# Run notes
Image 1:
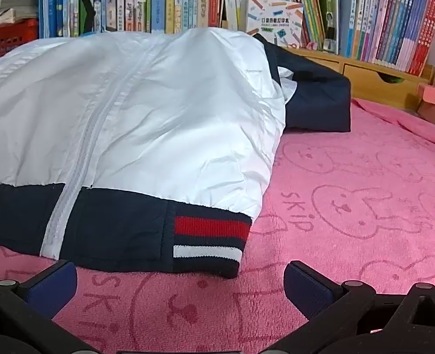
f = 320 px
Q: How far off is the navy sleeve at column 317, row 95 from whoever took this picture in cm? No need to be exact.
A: Roughly 41 cm
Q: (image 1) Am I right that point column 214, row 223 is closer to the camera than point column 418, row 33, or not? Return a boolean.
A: True
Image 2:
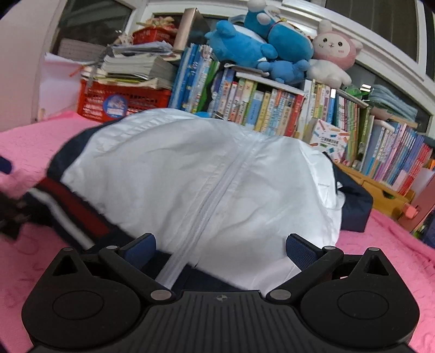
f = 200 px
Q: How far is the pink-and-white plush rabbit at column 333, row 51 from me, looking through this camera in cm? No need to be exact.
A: Roughly 46 cm
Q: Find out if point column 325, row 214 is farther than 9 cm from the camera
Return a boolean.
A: True
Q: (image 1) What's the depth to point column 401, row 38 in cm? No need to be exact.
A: Roughly 59 cm
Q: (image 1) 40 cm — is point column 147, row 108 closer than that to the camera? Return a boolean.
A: True
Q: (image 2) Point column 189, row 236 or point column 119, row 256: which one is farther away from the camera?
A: Point column 189, row 236
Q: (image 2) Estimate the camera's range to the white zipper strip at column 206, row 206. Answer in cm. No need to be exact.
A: Roughly 17 cm
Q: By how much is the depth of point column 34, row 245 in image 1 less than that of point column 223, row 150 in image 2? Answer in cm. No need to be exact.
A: 5 cm
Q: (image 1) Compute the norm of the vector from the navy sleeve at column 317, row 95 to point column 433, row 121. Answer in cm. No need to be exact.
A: Roughly 32 cm
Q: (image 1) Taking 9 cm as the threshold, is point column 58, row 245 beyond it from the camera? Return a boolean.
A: True
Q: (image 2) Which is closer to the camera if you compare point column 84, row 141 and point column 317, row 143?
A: Point column 84, row 141
